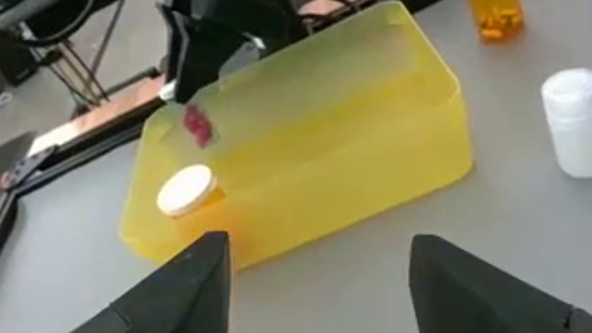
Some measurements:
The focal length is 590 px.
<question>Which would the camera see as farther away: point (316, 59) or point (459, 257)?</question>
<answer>point (316, 59)</answer>
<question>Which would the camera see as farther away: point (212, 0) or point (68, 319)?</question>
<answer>point (68, 319)</answer>
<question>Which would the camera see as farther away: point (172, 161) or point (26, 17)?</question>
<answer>point (26, 17)</answer>
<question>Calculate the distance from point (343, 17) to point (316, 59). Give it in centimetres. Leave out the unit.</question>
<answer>14.8</answer>
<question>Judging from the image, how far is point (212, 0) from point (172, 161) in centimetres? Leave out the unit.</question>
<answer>17.1</answer>
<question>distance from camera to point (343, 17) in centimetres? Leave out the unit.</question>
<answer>65.1</answer>
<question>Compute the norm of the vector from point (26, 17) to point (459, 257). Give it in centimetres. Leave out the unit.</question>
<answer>94.9</answer>
